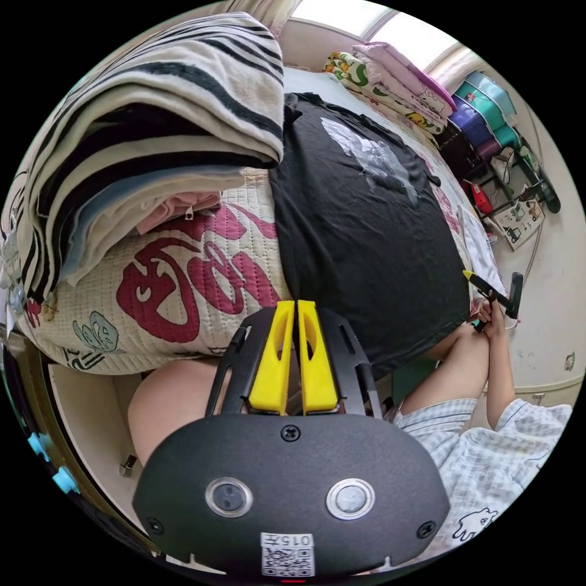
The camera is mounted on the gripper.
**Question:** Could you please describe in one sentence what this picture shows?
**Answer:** A gripper with yellow fingers points toward a bed where a dark shirt is laid out beside a pile of folded clothes, with a person sitting close by.

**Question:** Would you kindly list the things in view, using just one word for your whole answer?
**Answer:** Bedroom

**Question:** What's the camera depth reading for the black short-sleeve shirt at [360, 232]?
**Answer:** Around 26.6 cm.

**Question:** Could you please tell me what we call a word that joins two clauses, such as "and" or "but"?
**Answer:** A conjunction

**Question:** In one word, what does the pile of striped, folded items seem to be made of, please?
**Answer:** Fabric

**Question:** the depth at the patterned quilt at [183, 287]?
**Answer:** Around 18.2 cm.

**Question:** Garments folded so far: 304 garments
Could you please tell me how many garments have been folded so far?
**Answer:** 304 garments

